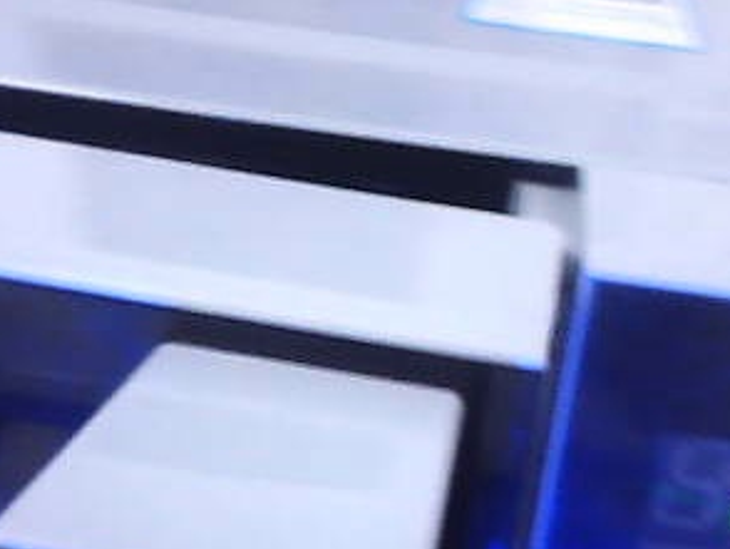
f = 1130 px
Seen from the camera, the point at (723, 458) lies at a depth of 141mm.
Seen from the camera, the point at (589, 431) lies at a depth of 142mm.
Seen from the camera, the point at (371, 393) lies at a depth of 114mm.
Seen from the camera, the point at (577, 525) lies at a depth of 148mm.
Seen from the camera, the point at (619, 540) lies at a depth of 148mm.
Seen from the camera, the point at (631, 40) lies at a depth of 215mm.
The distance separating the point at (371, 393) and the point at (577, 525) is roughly 49mm.
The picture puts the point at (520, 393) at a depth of 124mm.
